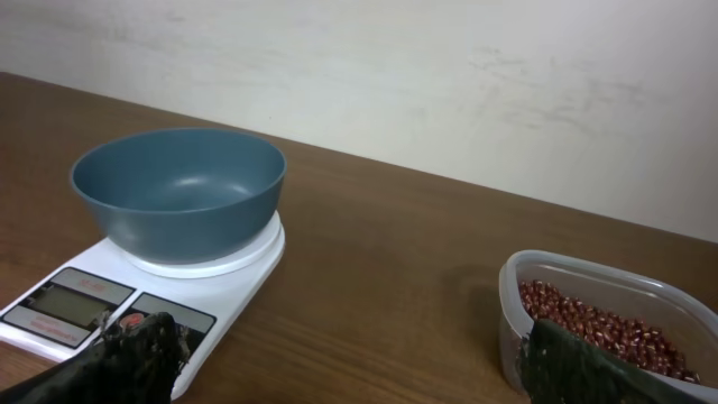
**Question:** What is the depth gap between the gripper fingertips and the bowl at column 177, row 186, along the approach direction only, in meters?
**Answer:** 0.279

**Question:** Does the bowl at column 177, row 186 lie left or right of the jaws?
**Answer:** left

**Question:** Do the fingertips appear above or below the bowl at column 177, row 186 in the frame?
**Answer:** below

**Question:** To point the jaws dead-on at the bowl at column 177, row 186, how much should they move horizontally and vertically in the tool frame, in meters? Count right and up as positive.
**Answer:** (-0.189, -0.073)

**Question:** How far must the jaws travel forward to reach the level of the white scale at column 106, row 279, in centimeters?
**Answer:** 16.7

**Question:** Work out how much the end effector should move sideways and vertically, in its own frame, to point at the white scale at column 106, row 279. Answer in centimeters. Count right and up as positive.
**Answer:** (-20.4, -10.9)

